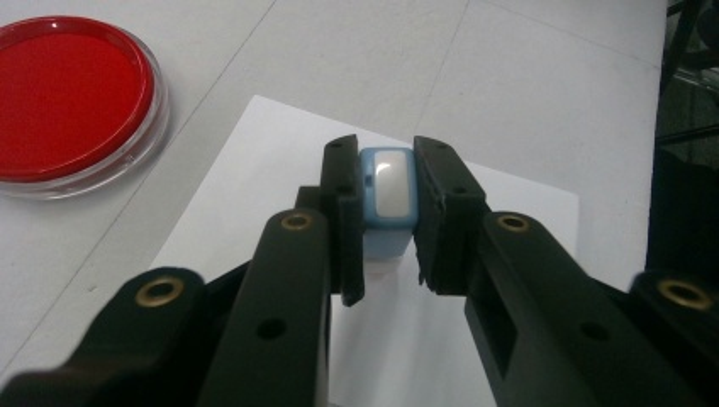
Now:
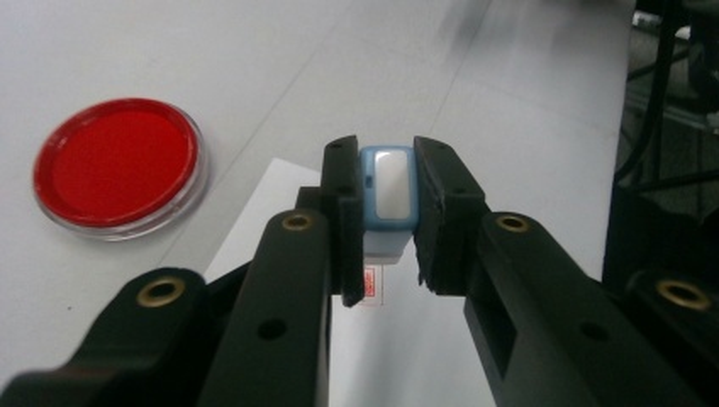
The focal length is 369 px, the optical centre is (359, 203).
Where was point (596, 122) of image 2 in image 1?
[634, 54]
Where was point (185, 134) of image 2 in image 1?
[137, 65]
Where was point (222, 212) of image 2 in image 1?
[190, 162]
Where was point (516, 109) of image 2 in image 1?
[542, 37]
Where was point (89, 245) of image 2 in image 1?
[16, 205]
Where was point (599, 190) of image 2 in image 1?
[641, 132]
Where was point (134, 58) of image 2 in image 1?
out of view
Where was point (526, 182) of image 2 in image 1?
[557, 123]
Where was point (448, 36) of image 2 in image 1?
out of view
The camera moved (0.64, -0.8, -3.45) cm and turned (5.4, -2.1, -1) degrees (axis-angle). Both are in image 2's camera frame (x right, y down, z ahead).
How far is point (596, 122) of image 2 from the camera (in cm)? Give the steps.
Same point in image 1: (634, 54)
Lens distortion: small
With the camera's turn undone = (634, 54) rotated by (-5.4, 2.1, 1) degrees = (648, 94)
Parallax in x = 648 - 596 = 52 px
Pixels from centre = 648 - 359 = 289 px
Depth = (focal length * move right - pixels from centre * move ahead) / parallax = (369 * 0.64 - 289 * (-3.45)) / 52 = (236.16 - (-997.05)) / 52 = 1233.21 / 52 = 23.7 cm
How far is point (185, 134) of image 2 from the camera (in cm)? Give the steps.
Same point in image 1: (137, 65)
Lens distortion: small
With the camera's turn undone = (137, 65) rotated by (-5.4, 2.1, 1) degrees = (163, 102)
Parallax in y = 102 - 134 = -32 px
Pixels from centre = 102 - 203 = -101 px
Depth = (focal length * move down - pixels from centre * move ahead) / parallax = (369 * (-0.8) - (-101) * (-3.45)) / (-32) = (-295.2 - 348.45) / (-32) = -643.65 / (-32) = 20.1 cm
